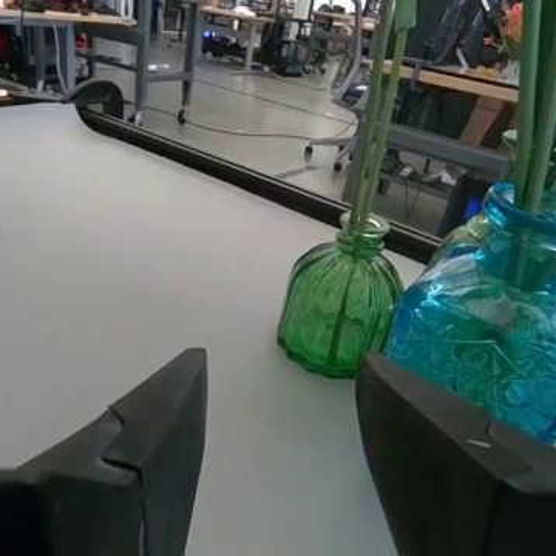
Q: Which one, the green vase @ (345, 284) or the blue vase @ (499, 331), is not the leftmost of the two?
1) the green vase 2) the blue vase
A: 2
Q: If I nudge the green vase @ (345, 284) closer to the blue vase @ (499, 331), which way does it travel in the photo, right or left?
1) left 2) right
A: 2
